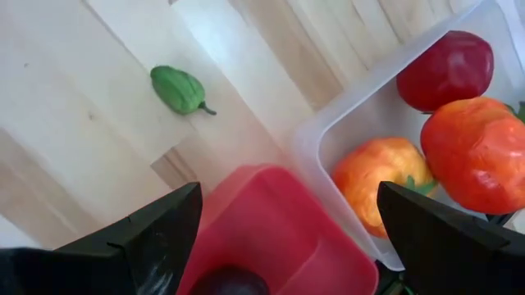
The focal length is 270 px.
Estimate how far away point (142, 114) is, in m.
0.192
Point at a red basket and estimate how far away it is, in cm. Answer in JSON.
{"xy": [279, 229], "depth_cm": 23.3}
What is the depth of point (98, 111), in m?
0.183
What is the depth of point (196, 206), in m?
0.098
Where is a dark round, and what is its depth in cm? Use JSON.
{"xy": [230, 282], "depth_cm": 18.0}
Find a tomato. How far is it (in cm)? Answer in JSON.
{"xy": [447, 70], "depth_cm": 19.7}
